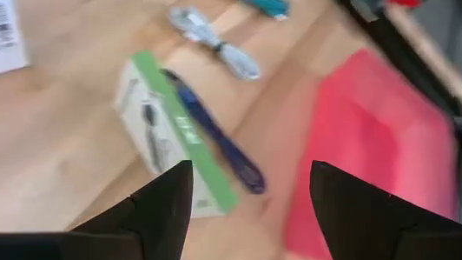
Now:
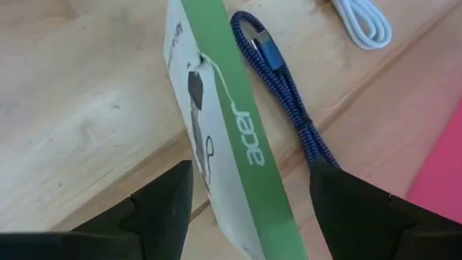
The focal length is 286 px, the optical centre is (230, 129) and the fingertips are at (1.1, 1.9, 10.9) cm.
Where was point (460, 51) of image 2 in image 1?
[305, 72]
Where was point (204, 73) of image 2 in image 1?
[155, 103]
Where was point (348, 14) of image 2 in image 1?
[229, 61]
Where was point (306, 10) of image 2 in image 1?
[203, 63]
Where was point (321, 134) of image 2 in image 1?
[234, 140]
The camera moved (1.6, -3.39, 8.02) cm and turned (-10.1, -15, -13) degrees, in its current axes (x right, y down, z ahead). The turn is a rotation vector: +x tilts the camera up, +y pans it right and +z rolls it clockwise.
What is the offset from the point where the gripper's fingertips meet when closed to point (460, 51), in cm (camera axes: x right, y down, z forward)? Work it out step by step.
In image 1: (305, 72)
Lens distortion: too large to triangulate
Depth ≈ 24.4 cm
Right of the camera ≈ 20.0 cm
Down from the camera ≈ -6.7 cm
Offset = (right, down, depth) - fingertips = (20.0, -6.7, 24.4) - (1.1, 1.9, 10.9) = (18.9, -8.6, 13.5) cm
Between the fingers? no
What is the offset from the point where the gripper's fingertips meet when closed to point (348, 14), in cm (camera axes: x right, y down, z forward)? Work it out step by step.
In image 1: (229, 61)
Lens distortion: small, but there's too little parallax to triangulate reliably
Depth ≈ 20.3 cm
Right of the camera ≈ 8.5 cm
Down from the camera ≈ -8.3 cm
Offset = (right, down, depth) - fingertips = (8.5, -8.3, 20.3) - (1.1, 1.9, 10.9) = (7.4, -10.2, 9.4) cm
Between the fingers? no
